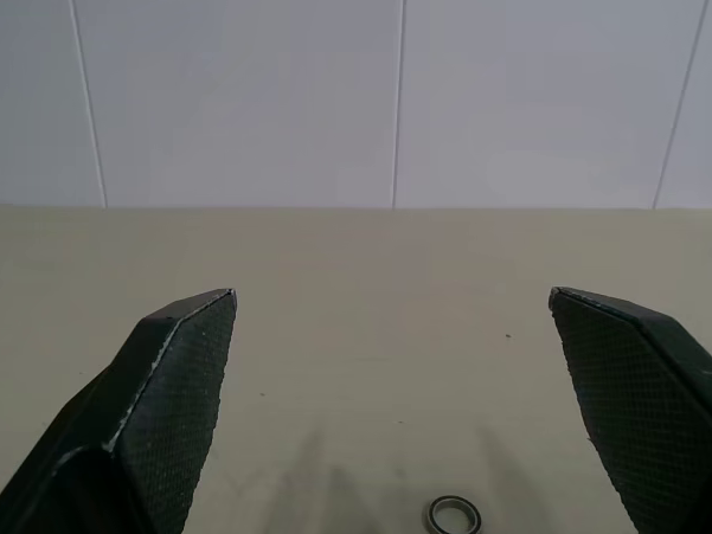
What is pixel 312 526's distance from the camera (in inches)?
7.04

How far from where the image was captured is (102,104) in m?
0.55

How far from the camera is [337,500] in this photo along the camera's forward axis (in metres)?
0.19

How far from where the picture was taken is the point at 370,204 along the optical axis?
616mm

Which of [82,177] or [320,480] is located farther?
[82,177]

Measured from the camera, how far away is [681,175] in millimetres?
628

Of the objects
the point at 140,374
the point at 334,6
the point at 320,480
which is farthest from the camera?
the point at 334,6

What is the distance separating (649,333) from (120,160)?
62.7 cm

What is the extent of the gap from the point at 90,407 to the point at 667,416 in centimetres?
7.9

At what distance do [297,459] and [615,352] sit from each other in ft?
0.54

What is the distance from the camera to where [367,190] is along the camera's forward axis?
0.61 m

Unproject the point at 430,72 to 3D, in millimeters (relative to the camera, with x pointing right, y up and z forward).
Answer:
(89, 233, 558)

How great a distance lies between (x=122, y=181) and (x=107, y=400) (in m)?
0.60

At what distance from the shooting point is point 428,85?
563mm

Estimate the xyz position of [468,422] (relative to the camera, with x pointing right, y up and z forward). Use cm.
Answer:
(5.4, -7.5, 22.6)

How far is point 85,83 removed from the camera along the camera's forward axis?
0.55 meters

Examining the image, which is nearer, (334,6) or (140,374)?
(140,374)
